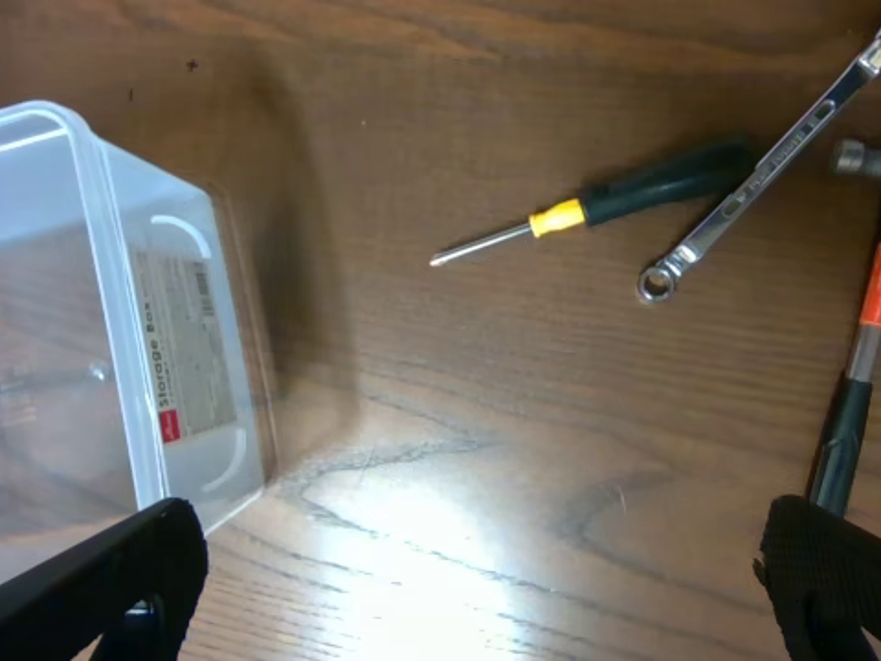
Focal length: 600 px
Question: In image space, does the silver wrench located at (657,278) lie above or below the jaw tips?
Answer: above

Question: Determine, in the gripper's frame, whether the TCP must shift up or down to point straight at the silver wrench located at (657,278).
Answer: down

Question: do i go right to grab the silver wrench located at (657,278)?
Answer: yes

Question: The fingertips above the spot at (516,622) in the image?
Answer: yes

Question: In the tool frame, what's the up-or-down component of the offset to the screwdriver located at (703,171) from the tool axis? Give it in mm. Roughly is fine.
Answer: 26 millimetres up

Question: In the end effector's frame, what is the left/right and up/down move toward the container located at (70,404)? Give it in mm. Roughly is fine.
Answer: 220 millimetres to the left; 100 millimetres down

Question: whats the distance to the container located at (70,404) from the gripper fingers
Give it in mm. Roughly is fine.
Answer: 315 millimetres

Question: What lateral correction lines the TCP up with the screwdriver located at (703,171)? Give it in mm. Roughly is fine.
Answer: 98 millimetres to the right

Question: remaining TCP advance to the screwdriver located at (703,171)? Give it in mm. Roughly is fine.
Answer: 188 millimetres

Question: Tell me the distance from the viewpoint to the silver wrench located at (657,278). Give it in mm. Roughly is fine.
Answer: 270 millimetres

